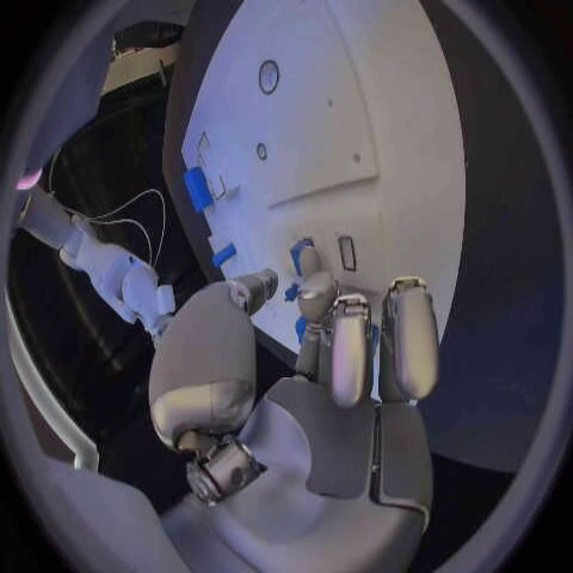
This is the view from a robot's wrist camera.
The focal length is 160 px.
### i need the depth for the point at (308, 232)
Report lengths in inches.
5

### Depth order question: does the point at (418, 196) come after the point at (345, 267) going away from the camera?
No.

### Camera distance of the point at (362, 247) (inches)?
4

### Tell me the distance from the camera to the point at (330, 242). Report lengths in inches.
5

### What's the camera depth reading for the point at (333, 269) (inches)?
5

